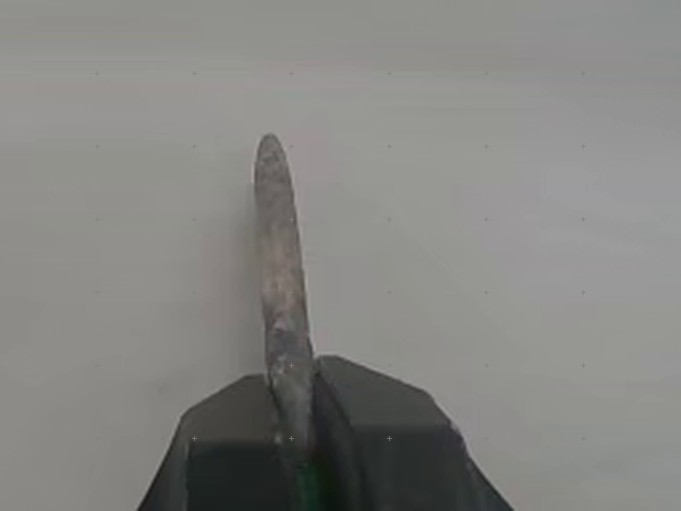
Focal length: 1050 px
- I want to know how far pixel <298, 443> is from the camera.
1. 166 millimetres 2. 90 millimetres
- 2
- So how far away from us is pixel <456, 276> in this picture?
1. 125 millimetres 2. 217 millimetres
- 1
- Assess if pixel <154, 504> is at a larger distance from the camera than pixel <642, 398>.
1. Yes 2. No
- 2
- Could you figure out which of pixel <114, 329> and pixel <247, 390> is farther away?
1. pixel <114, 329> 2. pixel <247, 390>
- 1
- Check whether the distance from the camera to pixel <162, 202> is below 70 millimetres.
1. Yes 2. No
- 2
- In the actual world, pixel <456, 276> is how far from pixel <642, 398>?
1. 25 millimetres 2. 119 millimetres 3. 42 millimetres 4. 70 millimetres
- 1
